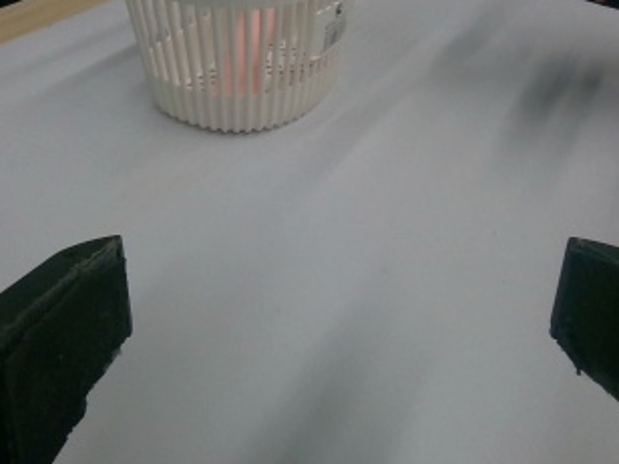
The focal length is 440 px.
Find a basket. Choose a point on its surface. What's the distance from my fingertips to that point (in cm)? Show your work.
Where the fingertips would meet: at (338, 252), depth ≈ 11.4 cm
Basket: at (240, 49), depth ≈ 23.6 cm
Ahead = object depth − fingertip depth = 23.6 − 11.4 = 12.2 cm
Right of the fingertips ≈ -4.3 cm
Down from the fingertips ≈ -10.2 cm
Distance = √(ahead² + right² + down²) = √(12.2² + (-4.3)² + (-10.2)²) = 16.5 cm
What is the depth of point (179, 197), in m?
0.250
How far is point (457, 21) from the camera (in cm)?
42.4
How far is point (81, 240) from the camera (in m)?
0.227
